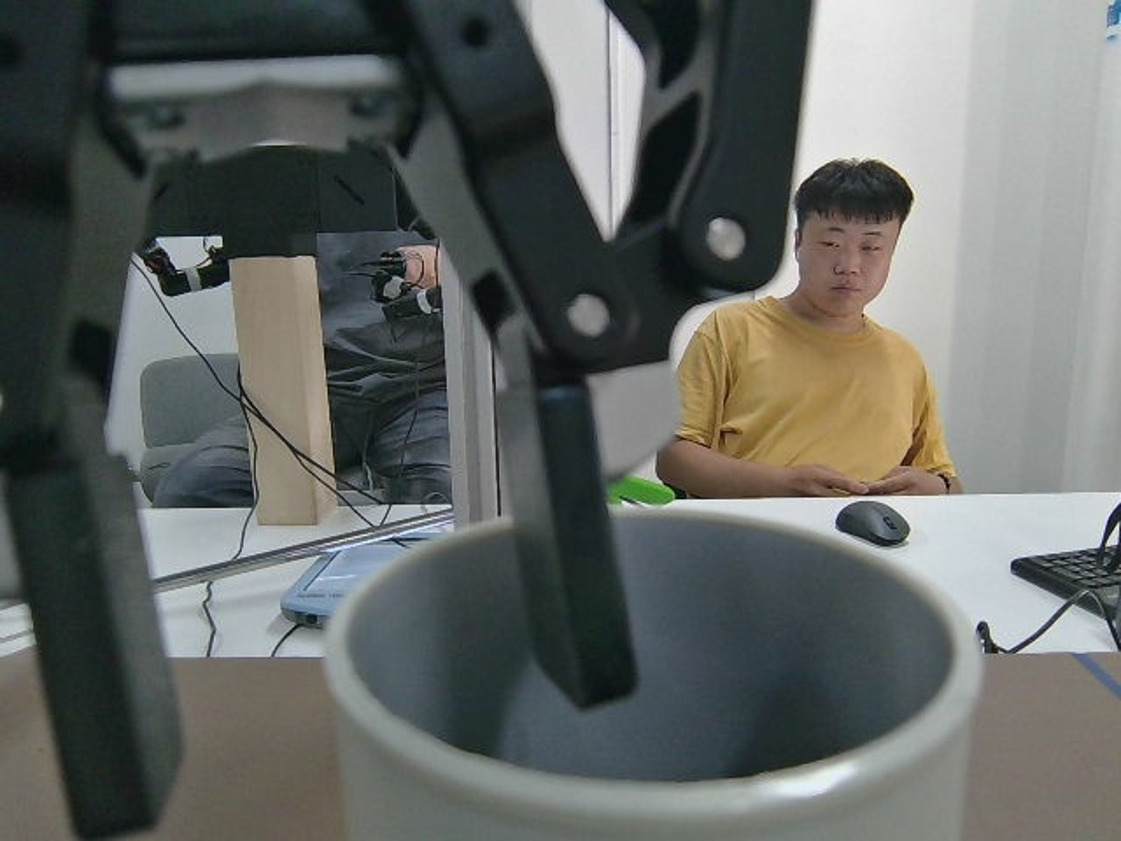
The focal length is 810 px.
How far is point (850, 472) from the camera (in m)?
1.454
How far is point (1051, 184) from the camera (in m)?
2.337
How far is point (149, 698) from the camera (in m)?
0.094
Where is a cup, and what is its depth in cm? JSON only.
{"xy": [799, 708], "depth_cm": 13.8}
